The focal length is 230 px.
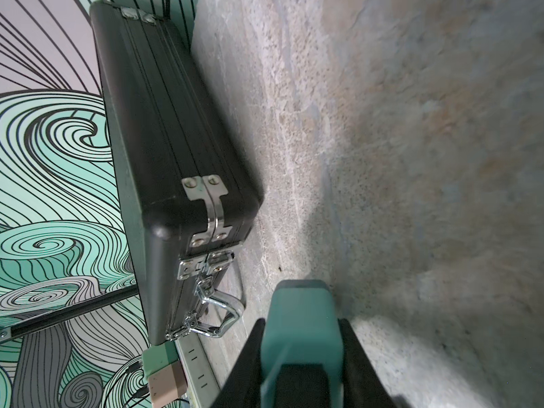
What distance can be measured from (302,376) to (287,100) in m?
0.11

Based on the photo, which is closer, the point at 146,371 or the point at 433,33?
the point at 433,33

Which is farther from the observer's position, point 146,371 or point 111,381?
point 111,381

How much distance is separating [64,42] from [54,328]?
33.28 inches

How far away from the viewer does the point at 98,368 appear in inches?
29.73

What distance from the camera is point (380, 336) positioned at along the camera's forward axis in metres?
0.09

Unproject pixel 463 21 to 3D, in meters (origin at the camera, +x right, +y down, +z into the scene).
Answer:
(0.050, -0.045, 0.054)

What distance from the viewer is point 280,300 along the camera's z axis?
0.08 metres

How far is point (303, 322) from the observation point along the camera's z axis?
0.236ft

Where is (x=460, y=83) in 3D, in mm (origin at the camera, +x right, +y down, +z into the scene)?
(52, -31, 57)

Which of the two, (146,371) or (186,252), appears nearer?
(186,252)

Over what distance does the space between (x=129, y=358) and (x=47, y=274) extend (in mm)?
374

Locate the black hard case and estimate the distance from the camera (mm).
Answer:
[164, 141], 137 mm

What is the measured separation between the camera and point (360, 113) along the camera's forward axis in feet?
0.27

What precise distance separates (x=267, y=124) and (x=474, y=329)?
0.12 metres

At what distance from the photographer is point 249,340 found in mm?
83

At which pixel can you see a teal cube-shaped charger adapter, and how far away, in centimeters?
(300,342), 6.6 centimeters

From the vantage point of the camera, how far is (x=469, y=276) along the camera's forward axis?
6.2 centimetres

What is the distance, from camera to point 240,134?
0.533 feet
